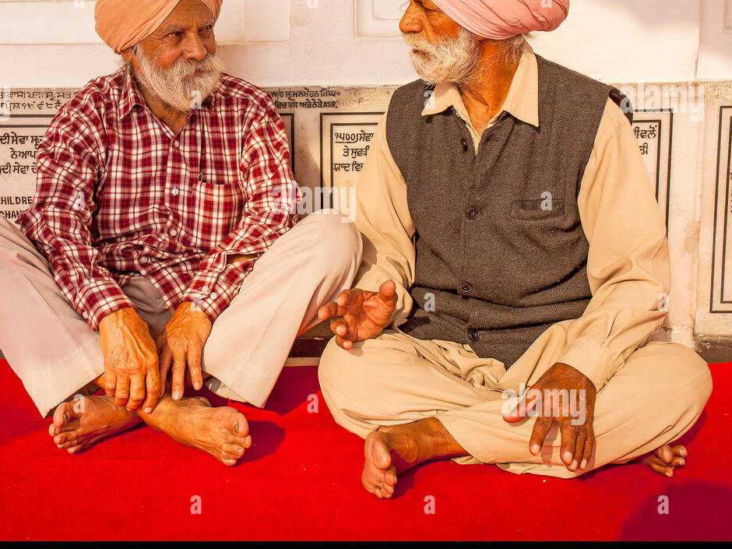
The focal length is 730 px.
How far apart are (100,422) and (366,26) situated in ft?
6.78

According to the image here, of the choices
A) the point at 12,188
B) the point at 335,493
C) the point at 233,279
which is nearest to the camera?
the point at 335,493

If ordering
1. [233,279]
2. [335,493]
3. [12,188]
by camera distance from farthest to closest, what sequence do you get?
1. [12,188]
2. [233,279]
3. [335,493]

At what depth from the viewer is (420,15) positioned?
2.35 metres

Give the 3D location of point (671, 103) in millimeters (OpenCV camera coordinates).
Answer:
(1353, -760, 3312)

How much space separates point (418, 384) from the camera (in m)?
2.14

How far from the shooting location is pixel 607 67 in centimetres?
330

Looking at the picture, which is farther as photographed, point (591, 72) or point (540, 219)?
point (591, 72)

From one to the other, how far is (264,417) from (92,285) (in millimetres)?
750

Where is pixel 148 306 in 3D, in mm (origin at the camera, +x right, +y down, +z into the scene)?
(-782, 115, 2581)

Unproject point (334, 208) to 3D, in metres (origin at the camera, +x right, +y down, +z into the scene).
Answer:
(-0.15, -0.31, 3.39)

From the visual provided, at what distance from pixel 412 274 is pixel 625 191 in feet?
2.41

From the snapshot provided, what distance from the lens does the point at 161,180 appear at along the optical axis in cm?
263

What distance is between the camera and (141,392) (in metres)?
2.16

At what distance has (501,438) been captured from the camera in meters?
2.06

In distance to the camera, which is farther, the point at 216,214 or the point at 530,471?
the point at 216,214

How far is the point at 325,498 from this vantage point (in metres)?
1.99

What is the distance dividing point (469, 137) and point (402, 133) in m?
0.24

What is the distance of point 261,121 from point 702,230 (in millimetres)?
2101

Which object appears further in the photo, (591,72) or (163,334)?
(591,72)

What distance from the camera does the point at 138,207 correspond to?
2619mm

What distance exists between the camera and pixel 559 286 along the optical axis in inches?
93.8
